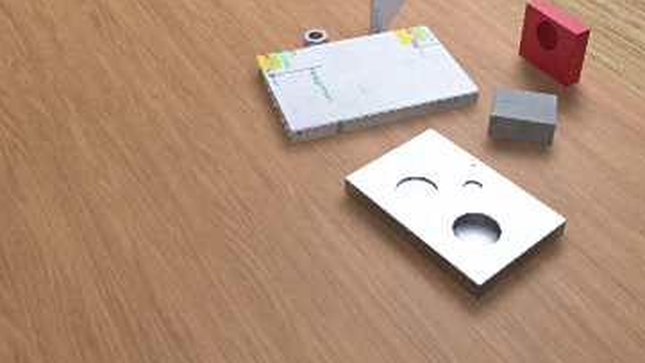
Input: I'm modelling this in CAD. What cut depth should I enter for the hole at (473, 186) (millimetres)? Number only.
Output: 5
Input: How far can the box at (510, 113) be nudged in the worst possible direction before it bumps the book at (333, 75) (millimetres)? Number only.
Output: 15
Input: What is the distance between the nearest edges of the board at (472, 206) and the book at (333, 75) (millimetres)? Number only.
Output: 43
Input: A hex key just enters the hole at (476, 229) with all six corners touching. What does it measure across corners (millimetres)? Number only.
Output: 41
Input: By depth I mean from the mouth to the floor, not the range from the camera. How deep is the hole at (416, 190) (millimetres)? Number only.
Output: 5
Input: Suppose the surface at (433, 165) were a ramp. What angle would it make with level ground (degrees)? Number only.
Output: 0
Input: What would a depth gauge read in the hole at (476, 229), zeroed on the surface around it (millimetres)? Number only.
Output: 14
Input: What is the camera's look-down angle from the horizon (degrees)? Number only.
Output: 42
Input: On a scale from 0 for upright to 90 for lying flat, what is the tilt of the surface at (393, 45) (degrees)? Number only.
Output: 90
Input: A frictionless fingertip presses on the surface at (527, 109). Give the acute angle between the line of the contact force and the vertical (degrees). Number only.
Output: 0
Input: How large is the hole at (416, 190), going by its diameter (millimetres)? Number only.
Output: 38
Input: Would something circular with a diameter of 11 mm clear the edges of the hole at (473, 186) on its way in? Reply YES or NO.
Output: YES
